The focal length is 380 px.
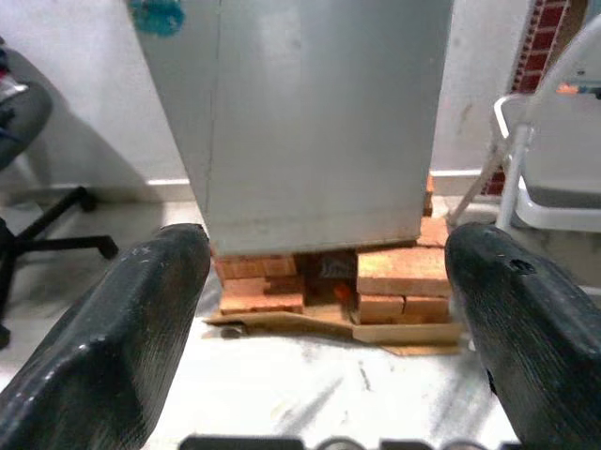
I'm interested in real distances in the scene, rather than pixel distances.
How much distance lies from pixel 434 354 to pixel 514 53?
740 mm

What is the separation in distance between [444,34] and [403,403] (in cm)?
67.0

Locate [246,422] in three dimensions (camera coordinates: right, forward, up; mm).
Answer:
(-113, 758, -395)

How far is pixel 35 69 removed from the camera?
3.366 ft

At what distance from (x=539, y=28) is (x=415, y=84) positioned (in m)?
0.507

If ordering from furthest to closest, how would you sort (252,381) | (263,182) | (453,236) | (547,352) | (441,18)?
(252,381), (263,182), (441,18), (453,236), (547,352)

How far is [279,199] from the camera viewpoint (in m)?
0.699

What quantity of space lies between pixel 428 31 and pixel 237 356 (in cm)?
74.2

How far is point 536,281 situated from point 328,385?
799 mm

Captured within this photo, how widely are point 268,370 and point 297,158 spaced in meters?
0.480

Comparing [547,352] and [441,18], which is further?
[441,18]

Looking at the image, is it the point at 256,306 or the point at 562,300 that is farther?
the point at 256,306

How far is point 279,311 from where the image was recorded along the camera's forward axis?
87.8cm

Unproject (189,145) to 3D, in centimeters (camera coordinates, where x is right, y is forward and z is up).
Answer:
(-18.6, 61.7, 13.4)

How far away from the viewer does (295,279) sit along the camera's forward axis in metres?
0.919

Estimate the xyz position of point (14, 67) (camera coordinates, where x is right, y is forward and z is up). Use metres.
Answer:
(-0.788, 1.019, 0.439)

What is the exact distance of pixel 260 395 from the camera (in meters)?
0.795

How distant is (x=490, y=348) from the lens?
0.080m

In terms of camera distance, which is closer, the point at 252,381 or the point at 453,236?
the point at 453,236

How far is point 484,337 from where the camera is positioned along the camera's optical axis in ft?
0.272

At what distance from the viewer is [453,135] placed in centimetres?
106.3

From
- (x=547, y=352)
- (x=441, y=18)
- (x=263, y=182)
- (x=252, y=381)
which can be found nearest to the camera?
(x=547, y=352)

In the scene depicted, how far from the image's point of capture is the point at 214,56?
1.687 feet
